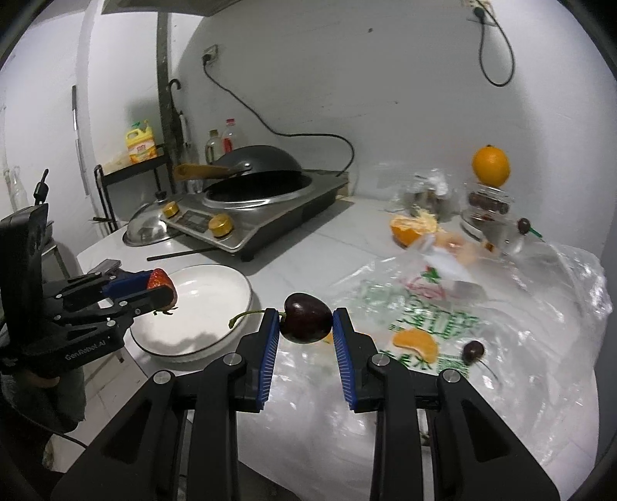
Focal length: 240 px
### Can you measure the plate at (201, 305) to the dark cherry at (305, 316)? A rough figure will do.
26 centimeters.

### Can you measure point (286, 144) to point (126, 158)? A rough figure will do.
79 centimeters.

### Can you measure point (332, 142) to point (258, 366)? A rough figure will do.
71 centimeters.

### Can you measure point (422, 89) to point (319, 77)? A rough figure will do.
31 centimeters.

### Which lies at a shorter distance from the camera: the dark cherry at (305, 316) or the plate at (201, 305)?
The dark cherry.

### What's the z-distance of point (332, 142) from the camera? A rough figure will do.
67 centimeters.

